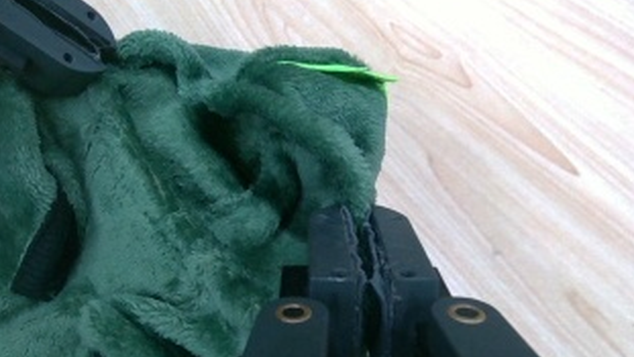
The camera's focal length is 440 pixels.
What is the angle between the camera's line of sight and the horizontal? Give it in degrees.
63 deg
